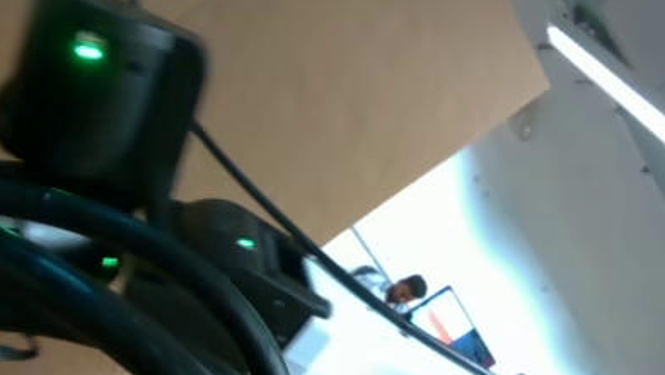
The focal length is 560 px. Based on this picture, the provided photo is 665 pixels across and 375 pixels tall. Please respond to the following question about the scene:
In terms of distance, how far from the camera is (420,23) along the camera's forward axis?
842mm

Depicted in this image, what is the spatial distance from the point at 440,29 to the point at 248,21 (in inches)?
11.22

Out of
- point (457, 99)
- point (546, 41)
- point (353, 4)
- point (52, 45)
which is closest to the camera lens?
point (52, 45)

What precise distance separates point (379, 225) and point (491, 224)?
730mm

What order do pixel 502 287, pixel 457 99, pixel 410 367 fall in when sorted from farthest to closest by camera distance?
pixel 502 287
pixel 457 99
pixel 410 367

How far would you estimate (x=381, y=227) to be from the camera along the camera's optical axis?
3.557 metres

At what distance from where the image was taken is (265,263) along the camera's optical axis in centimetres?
24.1

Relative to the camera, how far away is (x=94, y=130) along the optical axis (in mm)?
194

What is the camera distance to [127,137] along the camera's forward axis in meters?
0.199

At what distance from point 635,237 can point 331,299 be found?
4037 mm

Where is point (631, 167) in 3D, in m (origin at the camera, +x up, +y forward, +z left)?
(0.118, 3.678, -1.894)

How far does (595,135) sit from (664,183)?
52.6 centimetres

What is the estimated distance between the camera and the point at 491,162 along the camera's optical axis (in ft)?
11.753

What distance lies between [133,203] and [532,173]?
366.4cm

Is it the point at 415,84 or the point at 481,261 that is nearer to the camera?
the point at 415,84

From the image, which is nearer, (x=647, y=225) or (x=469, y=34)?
(x=469, y=34)

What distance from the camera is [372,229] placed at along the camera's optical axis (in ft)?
11.657

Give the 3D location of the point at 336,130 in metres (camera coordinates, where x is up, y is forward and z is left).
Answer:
(0.086, 0.856, -0.004)

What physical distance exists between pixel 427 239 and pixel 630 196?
134.1 cm

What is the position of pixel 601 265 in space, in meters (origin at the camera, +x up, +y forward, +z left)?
(-0.520, 3.774, -1.767)

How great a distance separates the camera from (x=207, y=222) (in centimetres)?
24.7

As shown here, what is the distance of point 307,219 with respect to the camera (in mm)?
876

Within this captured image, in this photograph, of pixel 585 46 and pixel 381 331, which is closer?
pixel 381 331
